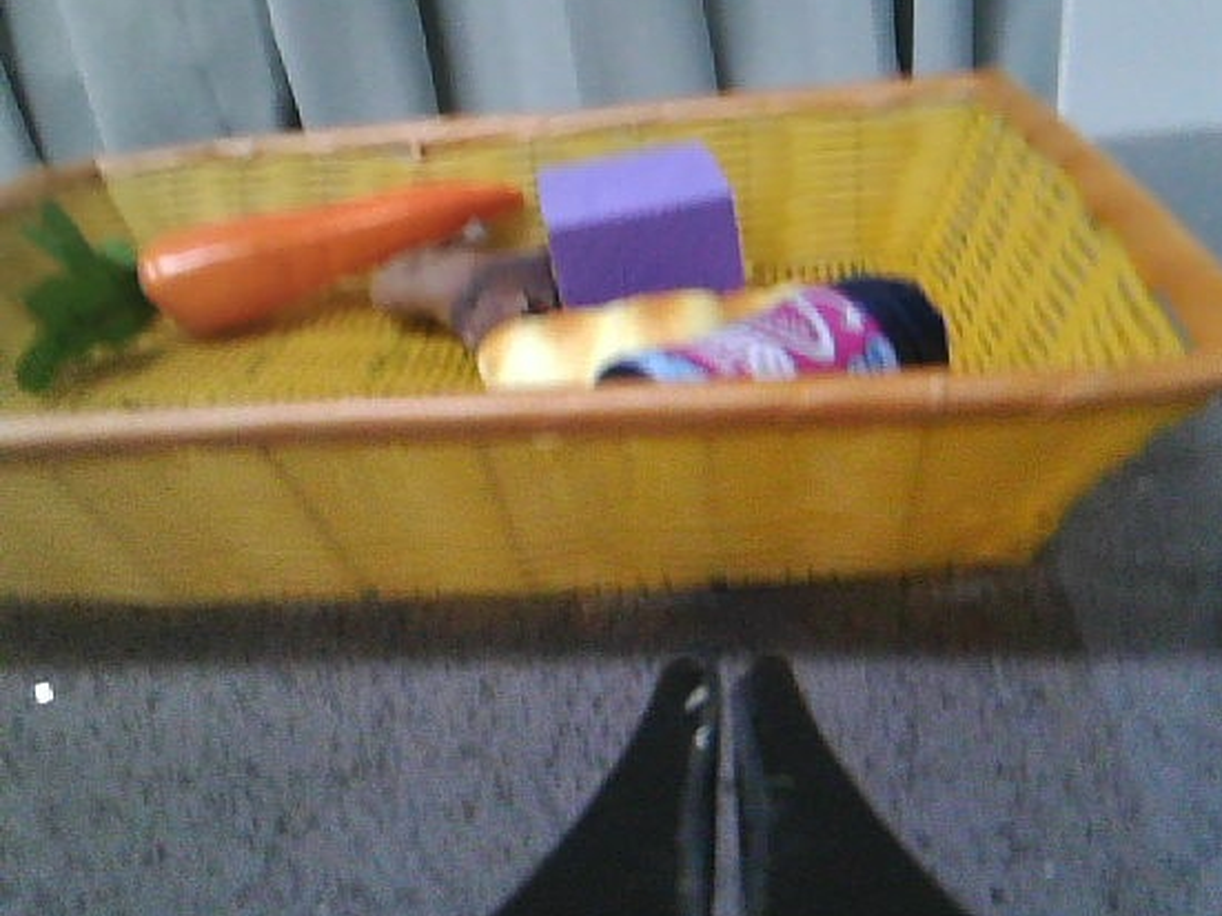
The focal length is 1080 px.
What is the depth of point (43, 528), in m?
0.232
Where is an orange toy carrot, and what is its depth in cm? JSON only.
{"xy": [218, 278], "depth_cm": 40.1}
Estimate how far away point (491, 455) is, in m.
0.199
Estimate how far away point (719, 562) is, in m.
0.232
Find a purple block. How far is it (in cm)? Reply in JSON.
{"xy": [637, 222], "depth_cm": 33.2}
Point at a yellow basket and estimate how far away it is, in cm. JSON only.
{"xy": [327, 455], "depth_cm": 20.1}
